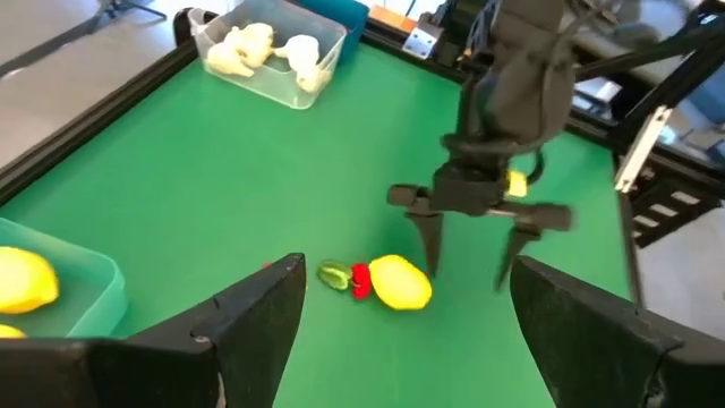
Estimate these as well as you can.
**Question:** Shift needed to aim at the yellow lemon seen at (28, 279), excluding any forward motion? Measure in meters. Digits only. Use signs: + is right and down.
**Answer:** -0.287, 0.101

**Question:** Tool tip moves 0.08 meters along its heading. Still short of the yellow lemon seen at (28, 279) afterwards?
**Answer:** yep

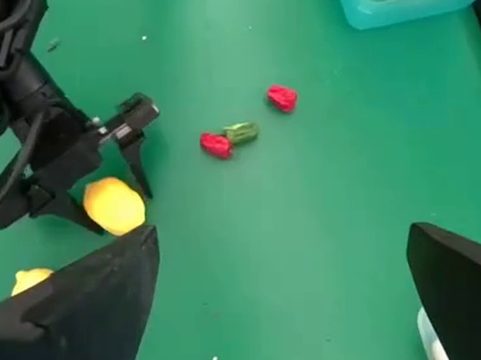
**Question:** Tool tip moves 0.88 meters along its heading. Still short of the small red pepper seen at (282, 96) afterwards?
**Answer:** nope

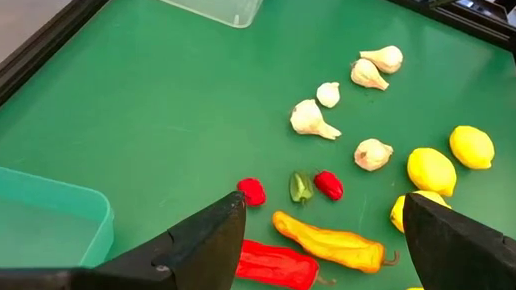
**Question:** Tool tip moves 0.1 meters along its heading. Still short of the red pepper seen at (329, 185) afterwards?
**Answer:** yep

